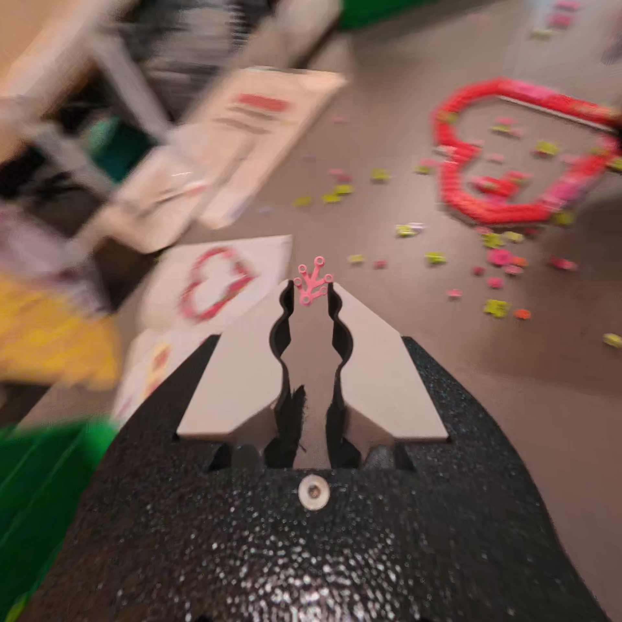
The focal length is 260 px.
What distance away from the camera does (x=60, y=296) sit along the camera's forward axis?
0.288m

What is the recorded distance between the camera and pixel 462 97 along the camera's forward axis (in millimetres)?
295

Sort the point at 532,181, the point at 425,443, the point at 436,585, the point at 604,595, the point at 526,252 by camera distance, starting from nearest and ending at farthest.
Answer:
1. the point at 436,585
2. the point at 425,443
3. the point at 604,595
4. the point at 526,252
5. the point at 532,181

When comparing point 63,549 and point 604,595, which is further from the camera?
point 604,595

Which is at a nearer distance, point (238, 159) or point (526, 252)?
point (526, 252)

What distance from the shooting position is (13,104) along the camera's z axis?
21.1cm

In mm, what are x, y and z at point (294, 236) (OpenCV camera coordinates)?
(-19, -86, 302)

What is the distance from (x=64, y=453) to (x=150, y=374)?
0.288 feet

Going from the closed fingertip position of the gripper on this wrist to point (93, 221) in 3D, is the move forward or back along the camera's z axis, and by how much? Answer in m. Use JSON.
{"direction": "forward", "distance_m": 0.270}

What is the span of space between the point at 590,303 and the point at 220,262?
13.61 inches

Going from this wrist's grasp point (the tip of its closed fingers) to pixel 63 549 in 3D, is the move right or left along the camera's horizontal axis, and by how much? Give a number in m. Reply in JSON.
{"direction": "left", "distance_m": 0.044}

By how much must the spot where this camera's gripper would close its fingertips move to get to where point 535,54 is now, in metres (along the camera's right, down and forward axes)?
(0.260, -0.283, 0.151)

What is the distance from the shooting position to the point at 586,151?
244 millimetres

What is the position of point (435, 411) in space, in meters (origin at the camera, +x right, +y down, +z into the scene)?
(0.033, 0.027, 0.069)

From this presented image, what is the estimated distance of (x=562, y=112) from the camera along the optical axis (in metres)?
0.261

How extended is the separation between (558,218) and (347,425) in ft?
0.920

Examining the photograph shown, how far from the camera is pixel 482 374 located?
0.664 feet

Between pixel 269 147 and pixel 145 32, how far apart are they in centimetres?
427.1

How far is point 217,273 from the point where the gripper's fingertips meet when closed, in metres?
0.191

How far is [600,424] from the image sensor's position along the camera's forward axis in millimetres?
174

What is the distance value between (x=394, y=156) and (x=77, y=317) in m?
0.401

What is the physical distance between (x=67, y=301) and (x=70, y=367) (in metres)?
0.089

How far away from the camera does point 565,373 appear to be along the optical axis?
0.618 feet

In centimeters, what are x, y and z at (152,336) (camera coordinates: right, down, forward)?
(-18.2, 2.9, 29.9)

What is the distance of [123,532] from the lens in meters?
0.045

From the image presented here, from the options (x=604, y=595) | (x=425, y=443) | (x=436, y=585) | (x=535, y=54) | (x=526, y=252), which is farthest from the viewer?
(x=535, y=54)

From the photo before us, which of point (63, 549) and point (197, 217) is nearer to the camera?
point (63, 549)
